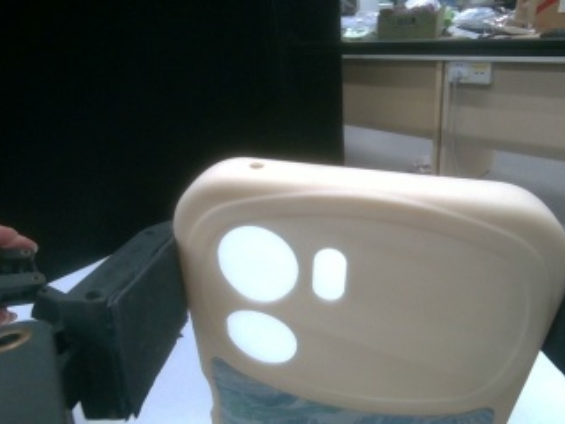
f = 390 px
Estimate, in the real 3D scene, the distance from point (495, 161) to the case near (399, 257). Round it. Approximately 8 ft.
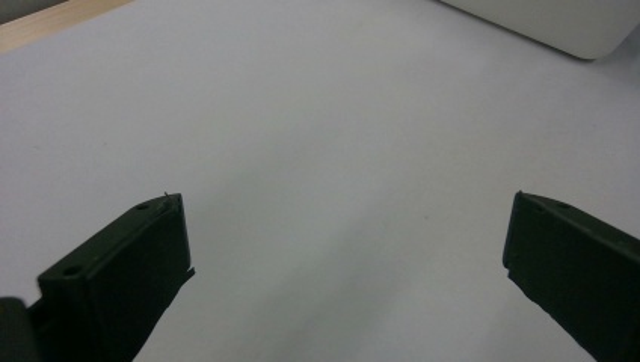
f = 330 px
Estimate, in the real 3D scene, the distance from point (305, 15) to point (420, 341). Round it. Approximately 1 ft.
